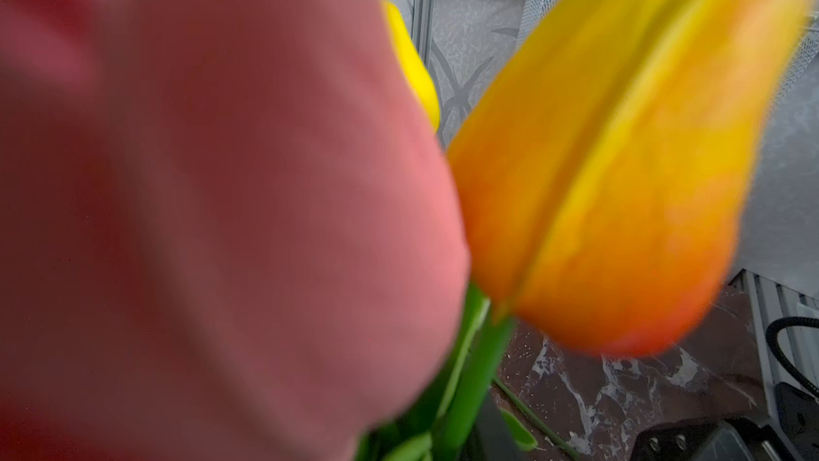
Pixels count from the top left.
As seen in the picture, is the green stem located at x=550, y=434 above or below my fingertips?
below
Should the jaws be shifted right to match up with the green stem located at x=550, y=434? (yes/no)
yes
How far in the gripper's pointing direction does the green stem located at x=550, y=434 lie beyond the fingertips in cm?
14.1 centimeters
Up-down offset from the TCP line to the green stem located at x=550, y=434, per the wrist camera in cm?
down: 30.6 centimeters
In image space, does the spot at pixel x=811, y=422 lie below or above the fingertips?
below
